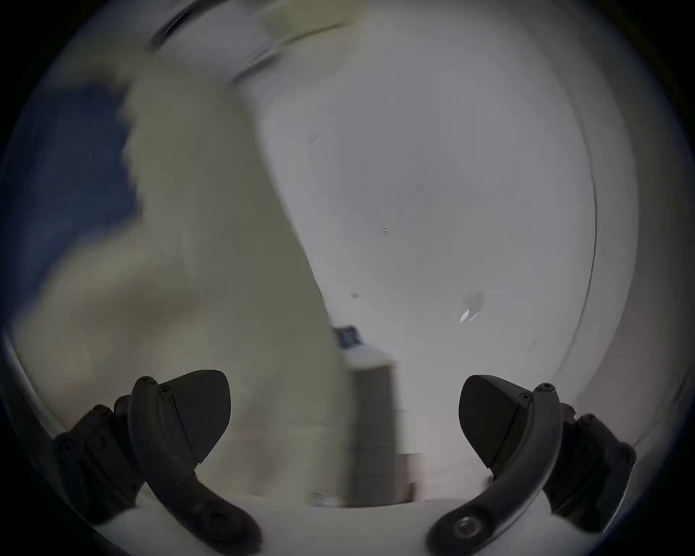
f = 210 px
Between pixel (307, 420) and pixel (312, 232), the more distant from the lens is pixel (312, 232).
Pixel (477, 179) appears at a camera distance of 952 mm.
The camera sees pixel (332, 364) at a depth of 1055 mm.
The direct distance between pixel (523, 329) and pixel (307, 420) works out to 1818 mm.
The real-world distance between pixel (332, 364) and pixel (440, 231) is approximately 959 mm.
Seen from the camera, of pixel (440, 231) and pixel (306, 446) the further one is pixel (440, 231).
